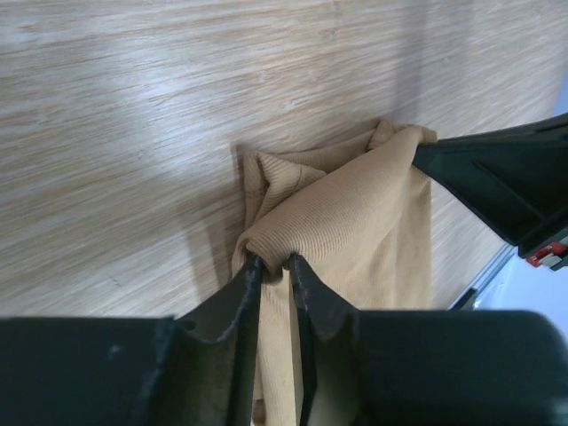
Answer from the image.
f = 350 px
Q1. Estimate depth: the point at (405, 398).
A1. The depth is 1.2 inches.

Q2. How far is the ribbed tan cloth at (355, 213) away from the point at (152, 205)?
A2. Roughly 3.7 inches.

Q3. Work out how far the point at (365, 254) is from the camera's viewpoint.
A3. That's 8.3 inches.

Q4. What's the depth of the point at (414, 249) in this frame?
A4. Roughly 10.4 inches.

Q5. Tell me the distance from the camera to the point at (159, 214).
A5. Roughly 5.7 inches from the viewpoint.

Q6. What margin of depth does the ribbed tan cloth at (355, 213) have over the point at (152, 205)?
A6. The ribbed tan cloth at (355, 213) is farther by 1.2 inches.

